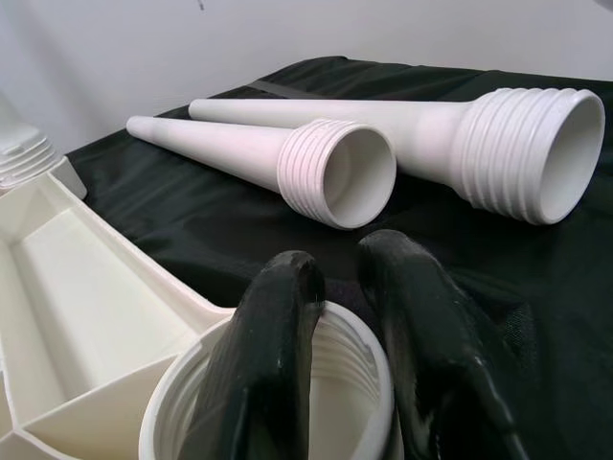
[request] Would you say the spot at pixel (307,147) or the spot at pixel (204,198) is farther from the camera? Format: JSON
[reply] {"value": "spot at pixel (204,198)"}
[request] How far back from the lens is the spot at pixel (184,378) in cm? A rough figure will do. Format: JSON
[reply] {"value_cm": 9}
[request] What's the z-distance of the spot at pixel (259,153) from the camera in cm? A rough figure will do. Format: JSON
[reply] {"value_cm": 25}
[request] Which lies at a shorter distance from the camera: the spot at pixel (432,303) or the spot at pixel (216,219)? Format: JSON
[reply] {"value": "spot at pixel (432,303)"}
[request] Report the depth value at the spot at pixel (144,265). (Unit: cm) A rough figure will do. Format: JSON
[reply] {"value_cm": 21}
